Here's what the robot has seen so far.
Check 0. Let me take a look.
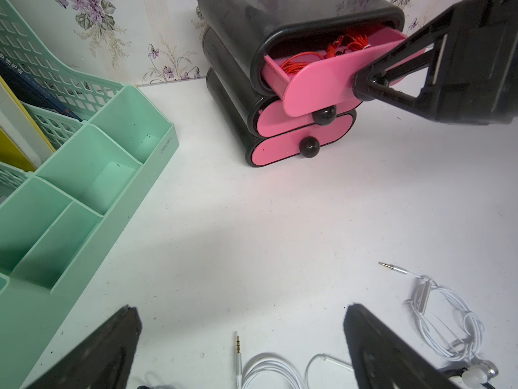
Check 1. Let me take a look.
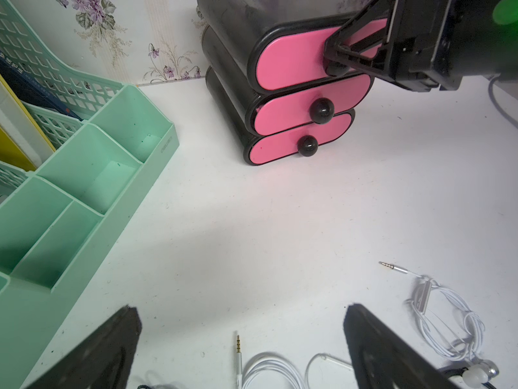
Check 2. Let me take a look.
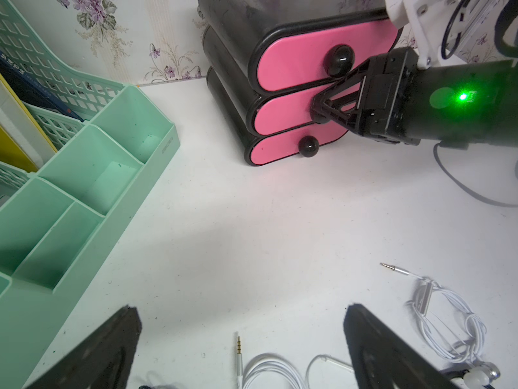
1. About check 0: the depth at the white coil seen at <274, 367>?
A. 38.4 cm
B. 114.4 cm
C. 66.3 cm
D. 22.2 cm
D
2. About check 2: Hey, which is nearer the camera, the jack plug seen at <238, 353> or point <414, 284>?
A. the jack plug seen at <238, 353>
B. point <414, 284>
A
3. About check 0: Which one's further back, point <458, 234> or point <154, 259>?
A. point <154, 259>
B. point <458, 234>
B
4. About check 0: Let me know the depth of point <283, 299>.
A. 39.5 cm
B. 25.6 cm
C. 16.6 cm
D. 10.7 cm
B
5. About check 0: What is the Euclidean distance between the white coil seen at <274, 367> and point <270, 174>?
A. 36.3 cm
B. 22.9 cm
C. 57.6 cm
B
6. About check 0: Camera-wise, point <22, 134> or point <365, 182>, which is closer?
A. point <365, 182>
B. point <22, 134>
B
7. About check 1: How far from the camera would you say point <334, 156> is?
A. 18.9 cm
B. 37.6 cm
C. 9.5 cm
B
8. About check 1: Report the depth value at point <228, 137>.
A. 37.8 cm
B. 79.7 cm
A
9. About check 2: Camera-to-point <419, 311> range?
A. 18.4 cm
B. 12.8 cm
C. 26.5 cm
C
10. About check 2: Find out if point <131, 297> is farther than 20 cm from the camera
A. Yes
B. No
A
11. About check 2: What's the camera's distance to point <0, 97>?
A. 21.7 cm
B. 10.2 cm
A
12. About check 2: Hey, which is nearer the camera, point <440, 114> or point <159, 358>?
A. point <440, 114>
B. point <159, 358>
A
